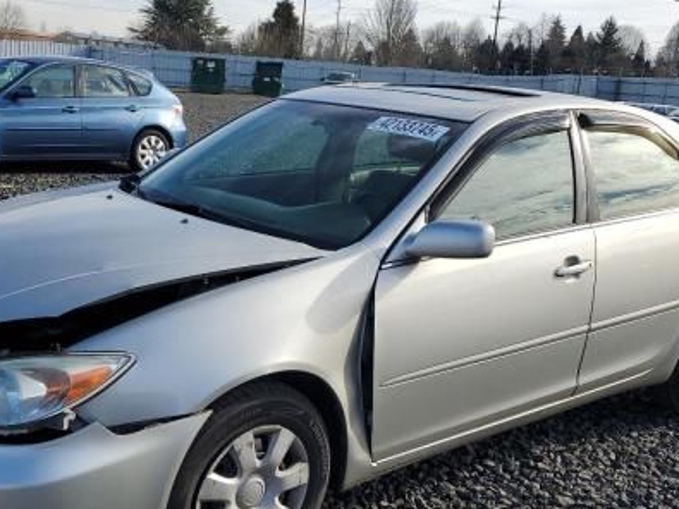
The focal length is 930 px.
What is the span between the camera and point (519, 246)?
11.9 feet

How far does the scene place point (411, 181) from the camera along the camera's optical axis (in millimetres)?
3462

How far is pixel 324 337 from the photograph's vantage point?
295 cm

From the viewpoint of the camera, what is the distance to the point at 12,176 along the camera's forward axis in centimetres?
1103

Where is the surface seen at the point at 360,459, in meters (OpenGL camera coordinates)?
(0.07, -0.71, -3.18)

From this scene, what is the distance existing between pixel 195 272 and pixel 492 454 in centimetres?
186

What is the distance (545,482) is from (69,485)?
2.19 metres

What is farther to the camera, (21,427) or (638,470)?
(638,470)

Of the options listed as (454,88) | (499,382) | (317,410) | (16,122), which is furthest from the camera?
(16,122)

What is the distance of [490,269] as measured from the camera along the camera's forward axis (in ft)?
11.3

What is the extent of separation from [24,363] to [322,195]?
58.0 inches

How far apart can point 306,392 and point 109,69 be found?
32.1 ft

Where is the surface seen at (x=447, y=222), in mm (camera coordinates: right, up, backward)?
(367, 107, -3183)

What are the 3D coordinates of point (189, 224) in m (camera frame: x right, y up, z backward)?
(-0.55, 0.11, -3.38)

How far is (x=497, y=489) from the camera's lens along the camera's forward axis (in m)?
3.76

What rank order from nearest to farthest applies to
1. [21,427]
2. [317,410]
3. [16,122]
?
[21,427]
[317,410]
[16,122]

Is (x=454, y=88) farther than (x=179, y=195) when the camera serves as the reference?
Yes

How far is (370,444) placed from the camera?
3.19m

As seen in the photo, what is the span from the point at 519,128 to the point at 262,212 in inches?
43.7

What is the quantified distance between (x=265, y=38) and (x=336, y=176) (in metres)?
78.1

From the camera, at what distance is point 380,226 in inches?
129

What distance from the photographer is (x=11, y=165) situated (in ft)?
38.9
